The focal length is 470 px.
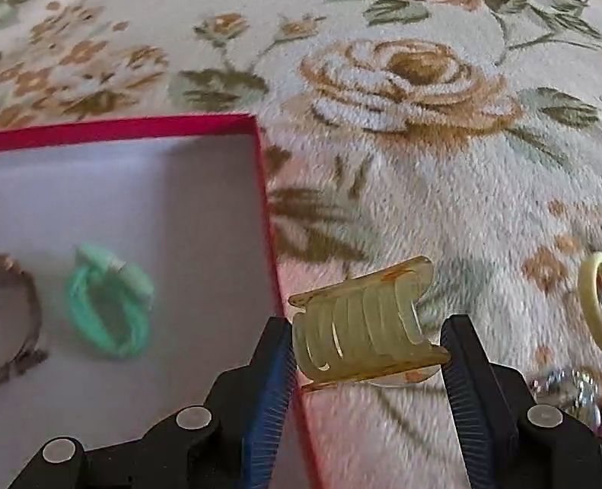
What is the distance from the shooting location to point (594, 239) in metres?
0.239

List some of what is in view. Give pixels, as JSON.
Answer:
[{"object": "teal hair tie", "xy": [109, 306]}, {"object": "red box", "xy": [269, 214]}]

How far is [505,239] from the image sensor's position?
236 mm

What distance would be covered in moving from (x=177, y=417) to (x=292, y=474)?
4.28 inches

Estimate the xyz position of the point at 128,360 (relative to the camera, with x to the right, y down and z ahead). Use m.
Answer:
(-0.078, 0.051, 0.195)

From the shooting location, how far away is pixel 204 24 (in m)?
0.312

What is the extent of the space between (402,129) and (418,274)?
6.91 inches

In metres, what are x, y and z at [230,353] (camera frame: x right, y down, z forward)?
(-0.031, 0.047, 0.200)

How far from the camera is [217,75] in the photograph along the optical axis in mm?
287

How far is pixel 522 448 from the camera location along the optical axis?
0.233ft

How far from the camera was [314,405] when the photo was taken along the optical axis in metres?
0.193

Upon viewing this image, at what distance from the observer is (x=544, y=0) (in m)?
0.380

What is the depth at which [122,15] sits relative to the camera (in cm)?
31.5

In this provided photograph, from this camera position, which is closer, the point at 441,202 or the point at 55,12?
the point at 441,202

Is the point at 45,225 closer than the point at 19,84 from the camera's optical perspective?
Yes

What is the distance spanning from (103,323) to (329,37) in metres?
0.240

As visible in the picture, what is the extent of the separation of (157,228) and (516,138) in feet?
0.732

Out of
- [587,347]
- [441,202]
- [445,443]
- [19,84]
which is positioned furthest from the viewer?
[19,84]
